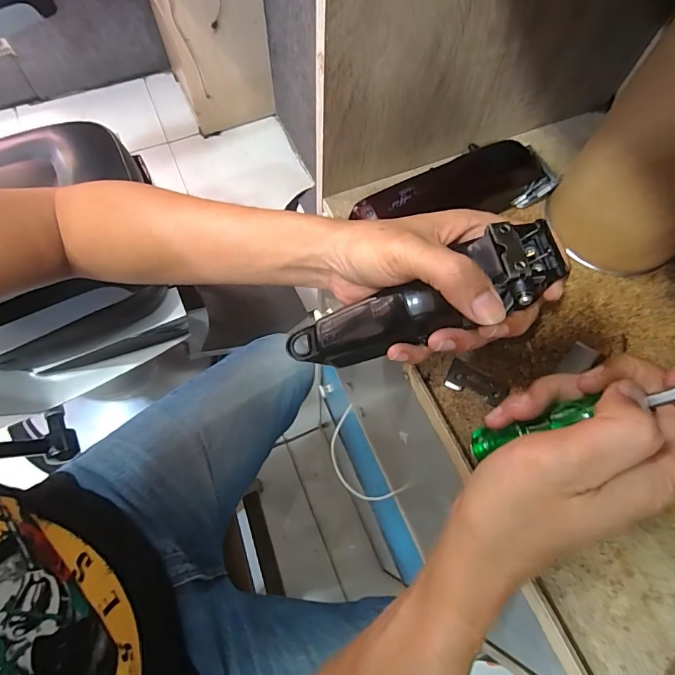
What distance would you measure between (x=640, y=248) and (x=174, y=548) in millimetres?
517

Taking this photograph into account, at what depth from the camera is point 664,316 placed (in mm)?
330

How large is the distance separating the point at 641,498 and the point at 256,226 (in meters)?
0.270

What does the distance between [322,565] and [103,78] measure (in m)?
1.838

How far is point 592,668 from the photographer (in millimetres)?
240

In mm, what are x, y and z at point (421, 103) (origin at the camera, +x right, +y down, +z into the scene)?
(61, -171, 312)

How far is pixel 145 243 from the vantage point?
1.101 feet

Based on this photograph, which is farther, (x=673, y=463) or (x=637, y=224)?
(x=637, y=224)

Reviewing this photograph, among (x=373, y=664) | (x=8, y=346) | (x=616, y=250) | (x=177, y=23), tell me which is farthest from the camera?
(x=177, y=23)

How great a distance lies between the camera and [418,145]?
1.150ft

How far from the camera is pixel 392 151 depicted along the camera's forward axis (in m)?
0.341

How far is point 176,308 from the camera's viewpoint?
2.346 ft

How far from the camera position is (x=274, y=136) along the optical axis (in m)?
1.610

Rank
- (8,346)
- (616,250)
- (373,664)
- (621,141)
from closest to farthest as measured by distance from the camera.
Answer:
1. (373,664)
2. (621,141)
3. (616,250)
4. (8,346)

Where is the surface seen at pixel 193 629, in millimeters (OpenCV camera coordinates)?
(-148, 297, 440)

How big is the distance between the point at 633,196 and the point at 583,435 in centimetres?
18.8

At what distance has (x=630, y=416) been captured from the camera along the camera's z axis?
0.178 m

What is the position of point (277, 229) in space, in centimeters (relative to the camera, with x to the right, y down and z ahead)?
(-4.4, -7.8, 30.7)

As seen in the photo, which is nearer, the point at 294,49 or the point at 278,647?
the point at 278,647

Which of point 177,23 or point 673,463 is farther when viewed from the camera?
point 177,23

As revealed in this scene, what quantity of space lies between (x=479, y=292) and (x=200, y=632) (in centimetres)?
45.0

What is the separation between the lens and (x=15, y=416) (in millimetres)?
621

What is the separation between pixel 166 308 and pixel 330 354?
19.91 inches
